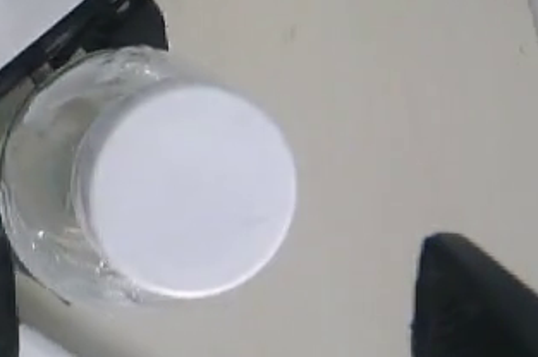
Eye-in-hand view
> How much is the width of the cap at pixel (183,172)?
I'd say 40 mm.
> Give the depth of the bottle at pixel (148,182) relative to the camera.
The bottle at pixel (148,182) sits about 153 mm away.
